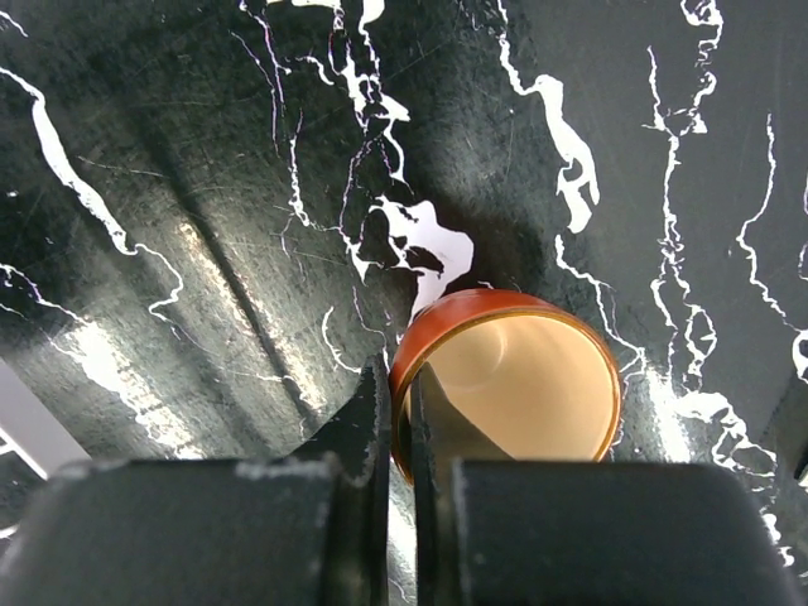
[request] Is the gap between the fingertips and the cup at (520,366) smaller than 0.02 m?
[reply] No.
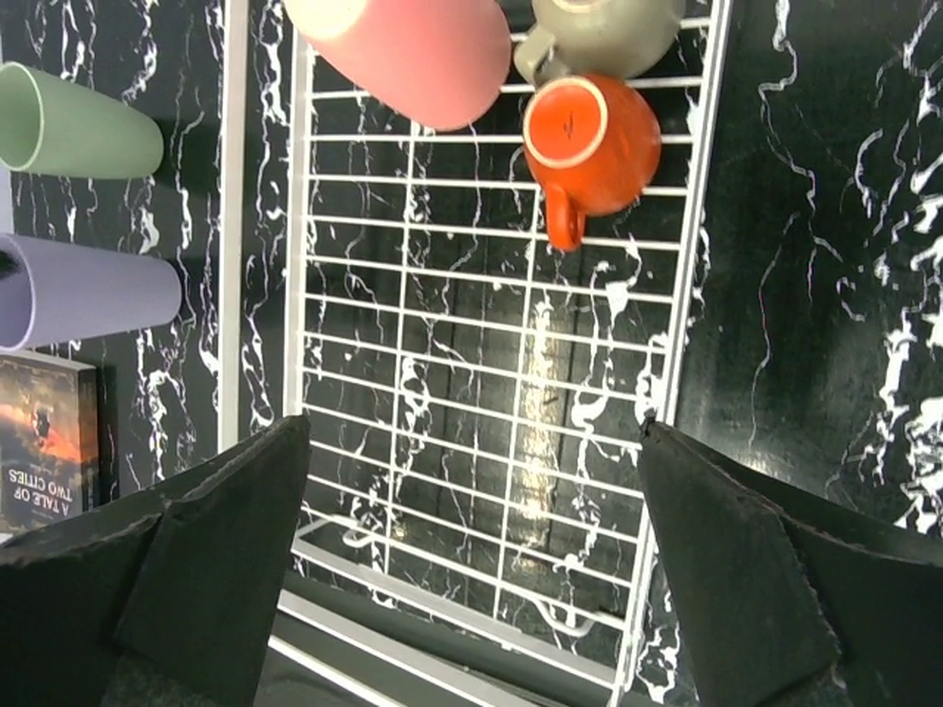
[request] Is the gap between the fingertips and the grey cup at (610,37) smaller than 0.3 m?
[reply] Yes.
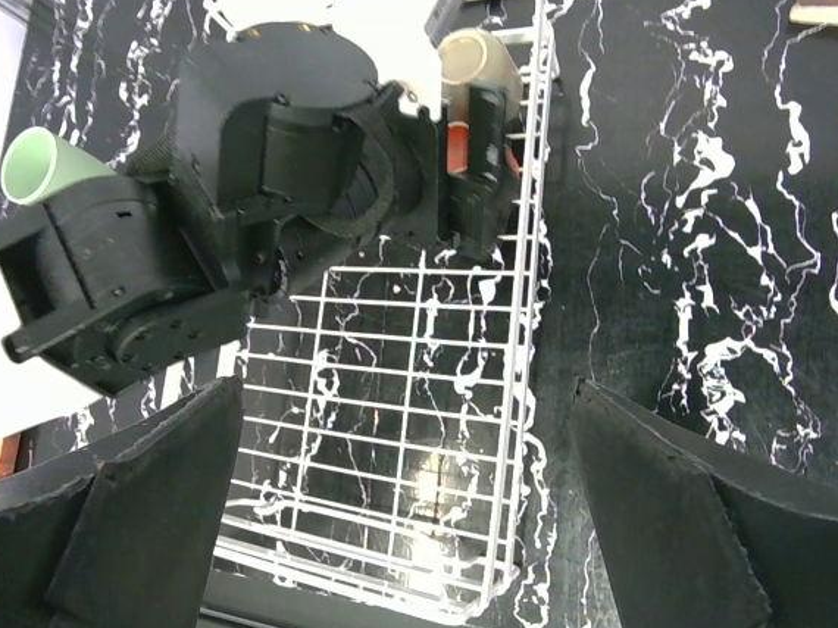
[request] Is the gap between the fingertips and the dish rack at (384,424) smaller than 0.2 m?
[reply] No.
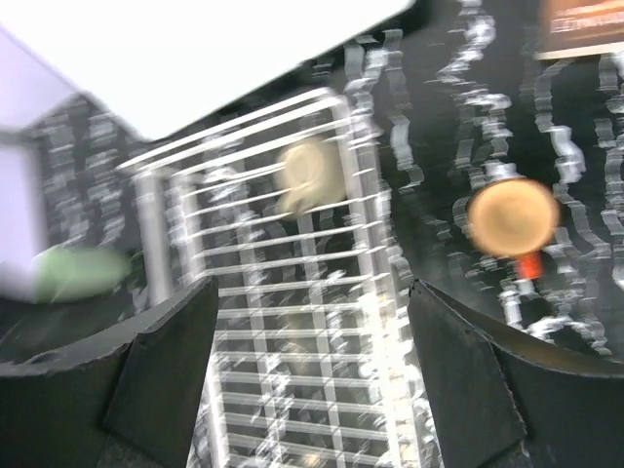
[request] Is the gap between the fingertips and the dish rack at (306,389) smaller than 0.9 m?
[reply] Yes.
